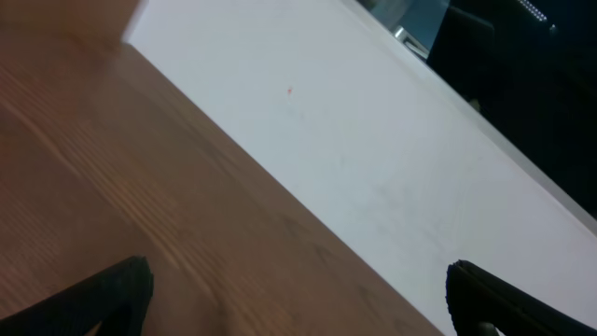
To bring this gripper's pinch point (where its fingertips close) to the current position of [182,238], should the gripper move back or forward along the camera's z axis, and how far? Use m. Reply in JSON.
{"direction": "forward", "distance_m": 0.294}

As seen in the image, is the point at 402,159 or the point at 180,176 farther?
the point at 402,159

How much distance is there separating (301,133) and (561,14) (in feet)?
1.683

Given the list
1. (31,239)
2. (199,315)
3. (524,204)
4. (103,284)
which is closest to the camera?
(103,284)

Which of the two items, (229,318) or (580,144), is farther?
(580,144)

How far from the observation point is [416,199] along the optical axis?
0.614 m

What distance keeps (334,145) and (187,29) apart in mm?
405

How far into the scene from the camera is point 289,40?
0.602 m

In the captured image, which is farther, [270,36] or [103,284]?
[270,36]

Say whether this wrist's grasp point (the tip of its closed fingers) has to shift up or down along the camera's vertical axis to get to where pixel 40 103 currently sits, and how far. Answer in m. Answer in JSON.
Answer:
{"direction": "up", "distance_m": 0.120}

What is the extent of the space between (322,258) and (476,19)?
1.753 feet

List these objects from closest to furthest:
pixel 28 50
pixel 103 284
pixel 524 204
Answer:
1. pixel 103 284
2. pixel 28 50
3. pixel 524 204

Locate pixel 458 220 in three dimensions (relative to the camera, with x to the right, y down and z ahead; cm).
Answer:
(31.5, 10.4, 60.5)

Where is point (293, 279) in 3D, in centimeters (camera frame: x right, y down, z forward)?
(-1.2, 17.3, 47.4)

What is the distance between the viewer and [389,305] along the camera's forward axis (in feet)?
1.999

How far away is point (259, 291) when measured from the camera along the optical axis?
0.411 meters

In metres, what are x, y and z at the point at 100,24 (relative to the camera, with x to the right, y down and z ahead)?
(-0.406, -0.291, 0.606)

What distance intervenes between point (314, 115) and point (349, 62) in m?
0.123

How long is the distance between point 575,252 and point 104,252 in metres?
0.773

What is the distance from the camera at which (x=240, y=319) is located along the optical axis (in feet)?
1.178

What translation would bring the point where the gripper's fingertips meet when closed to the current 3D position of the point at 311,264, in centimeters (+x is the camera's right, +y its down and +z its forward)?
(1.8, 13.5, 44.0)

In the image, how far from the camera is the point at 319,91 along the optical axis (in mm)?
612

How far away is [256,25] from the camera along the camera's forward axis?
0.612m

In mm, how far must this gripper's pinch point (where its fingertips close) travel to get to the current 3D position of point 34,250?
299

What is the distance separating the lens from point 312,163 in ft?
2.139

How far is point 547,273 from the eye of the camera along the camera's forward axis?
0.592 metres

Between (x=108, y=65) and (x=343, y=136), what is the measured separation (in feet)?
1.544
